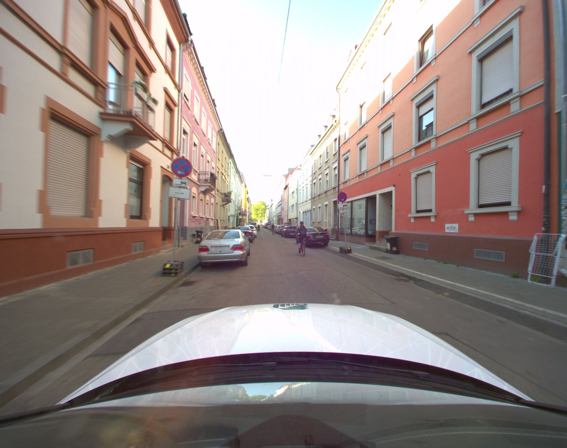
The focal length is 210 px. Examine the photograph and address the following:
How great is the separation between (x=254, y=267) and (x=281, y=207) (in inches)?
2407

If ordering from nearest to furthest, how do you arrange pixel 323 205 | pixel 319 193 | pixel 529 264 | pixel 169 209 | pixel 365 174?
pixel 529 264, pixel 169 209, pixel 365 174, pixel 323 205, pixel 319 193

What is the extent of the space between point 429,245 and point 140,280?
1052 cm

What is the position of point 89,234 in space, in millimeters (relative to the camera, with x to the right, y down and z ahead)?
(-5301, 309, 5674)

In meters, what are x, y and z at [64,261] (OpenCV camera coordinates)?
(-5.23, 0.89, 4.98)

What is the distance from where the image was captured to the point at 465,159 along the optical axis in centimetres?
769

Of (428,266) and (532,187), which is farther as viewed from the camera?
(428,266)

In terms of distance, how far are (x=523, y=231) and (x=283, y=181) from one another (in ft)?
195

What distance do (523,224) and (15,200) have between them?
1196cm

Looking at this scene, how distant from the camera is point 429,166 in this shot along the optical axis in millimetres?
9275

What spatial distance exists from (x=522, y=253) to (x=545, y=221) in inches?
39.4

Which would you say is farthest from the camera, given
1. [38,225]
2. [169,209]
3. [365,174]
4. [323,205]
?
[323,205]

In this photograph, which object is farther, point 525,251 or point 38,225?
point 525,251

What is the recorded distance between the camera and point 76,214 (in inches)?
220

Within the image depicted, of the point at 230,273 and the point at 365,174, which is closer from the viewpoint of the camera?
the point at 230,273

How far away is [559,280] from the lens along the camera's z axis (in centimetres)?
518

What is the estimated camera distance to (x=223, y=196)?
2816 cm

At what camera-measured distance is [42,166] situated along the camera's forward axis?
14.7 ft

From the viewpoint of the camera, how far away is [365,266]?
8.64 m

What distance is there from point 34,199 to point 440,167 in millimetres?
12399

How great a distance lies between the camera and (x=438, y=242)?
861cm

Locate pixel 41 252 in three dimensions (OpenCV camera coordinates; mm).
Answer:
(-5146, 624, 4437)

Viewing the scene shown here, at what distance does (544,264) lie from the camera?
211 inches
